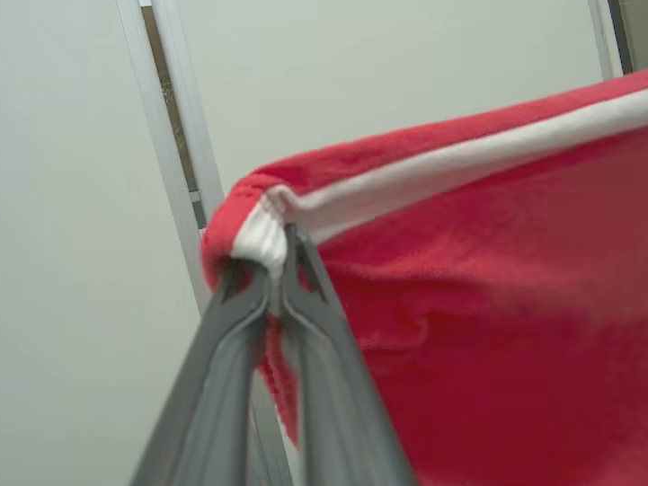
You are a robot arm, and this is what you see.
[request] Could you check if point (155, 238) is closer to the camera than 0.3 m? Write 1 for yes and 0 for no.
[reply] 0
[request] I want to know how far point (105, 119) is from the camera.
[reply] ~0.579 m
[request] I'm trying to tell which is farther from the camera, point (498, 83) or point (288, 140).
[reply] point (498, 83)
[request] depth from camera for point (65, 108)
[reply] ~0.553 m
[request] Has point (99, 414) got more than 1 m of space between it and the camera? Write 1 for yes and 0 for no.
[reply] 0
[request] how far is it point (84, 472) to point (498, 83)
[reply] ~1.005 m
